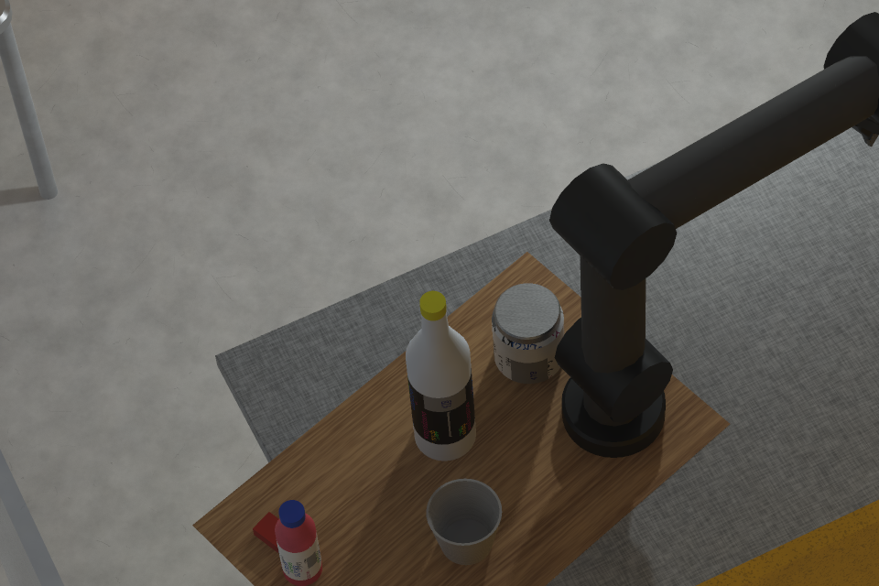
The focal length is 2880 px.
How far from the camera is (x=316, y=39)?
183.69 inches

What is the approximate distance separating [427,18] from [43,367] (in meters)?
0.868

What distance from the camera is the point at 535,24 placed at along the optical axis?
4661 millimetres

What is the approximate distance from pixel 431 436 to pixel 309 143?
3.867 feet

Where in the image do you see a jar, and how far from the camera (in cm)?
(526, 332), 348.1 cm

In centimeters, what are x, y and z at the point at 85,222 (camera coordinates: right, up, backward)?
(-55.3, 11.1, -449.3)

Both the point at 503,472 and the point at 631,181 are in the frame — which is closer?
the point at 631,181

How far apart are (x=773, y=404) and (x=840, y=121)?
0.408 metres

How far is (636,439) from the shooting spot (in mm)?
3477

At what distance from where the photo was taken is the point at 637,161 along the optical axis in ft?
14.775

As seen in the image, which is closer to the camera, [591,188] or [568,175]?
[591,188]

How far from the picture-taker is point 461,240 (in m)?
4.439

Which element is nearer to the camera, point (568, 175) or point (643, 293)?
point (643, 293)

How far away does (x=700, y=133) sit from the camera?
4527 mm

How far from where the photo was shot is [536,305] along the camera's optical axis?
11.488 ft

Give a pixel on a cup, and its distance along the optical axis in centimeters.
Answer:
(464, 519), 346.2 centimeters

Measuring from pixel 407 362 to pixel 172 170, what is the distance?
1260mm

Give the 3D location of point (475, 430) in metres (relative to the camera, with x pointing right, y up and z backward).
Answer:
(0.044, -0.169, -3.519)

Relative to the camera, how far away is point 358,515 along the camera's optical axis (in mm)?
3477
